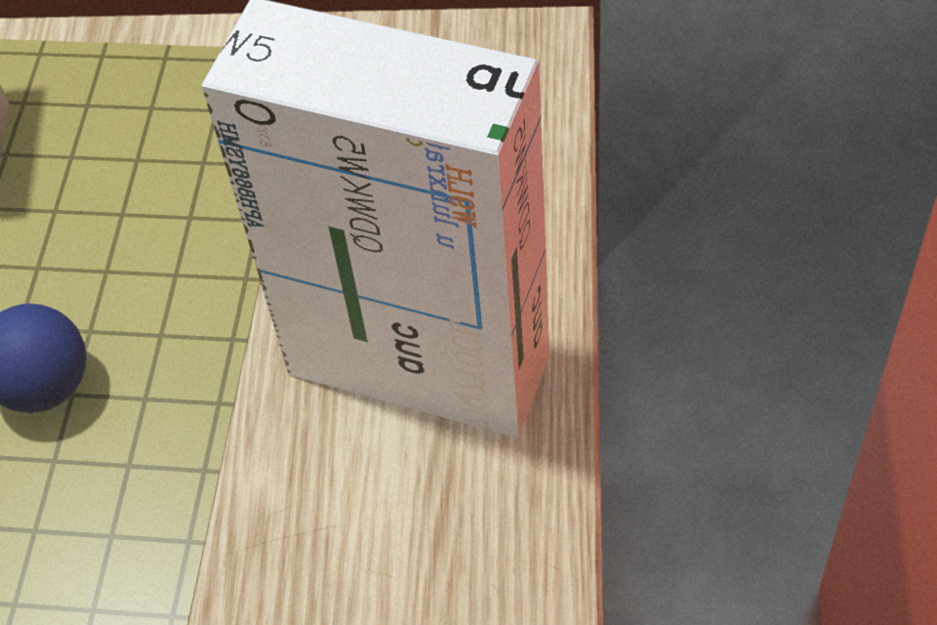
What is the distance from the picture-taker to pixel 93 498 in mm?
568

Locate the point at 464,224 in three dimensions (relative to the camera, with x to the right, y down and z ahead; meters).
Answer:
(-0.001, -0.026, 0.471)

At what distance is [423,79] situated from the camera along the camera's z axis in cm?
45.3

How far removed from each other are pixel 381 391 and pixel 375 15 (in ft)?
0.64

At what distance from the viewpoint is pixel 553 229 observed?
622mm

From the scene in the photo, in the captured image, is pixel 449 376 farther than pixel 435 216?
Yes

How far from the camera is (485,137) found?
0.44 meters

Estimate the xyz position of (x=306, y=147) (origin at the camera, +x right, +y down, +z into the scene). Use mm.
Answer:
(-47, -48, 466)

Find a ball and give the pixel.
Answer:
(38, 357)

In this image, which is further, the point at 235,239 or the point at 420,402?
the point at 235,239

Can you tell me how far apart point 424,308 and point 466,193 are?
71 millimetres

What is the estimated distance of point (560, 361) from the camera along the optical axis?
589 millimetres

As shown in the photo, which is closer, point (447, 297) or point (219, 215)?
point (447, 297)

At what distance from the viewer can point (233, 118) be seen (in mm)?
466

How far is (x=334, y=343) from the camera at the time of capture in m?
0.56

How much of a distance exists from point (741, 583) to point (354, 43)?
85.0 centimetres

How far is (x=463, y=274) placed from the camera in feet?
1.62
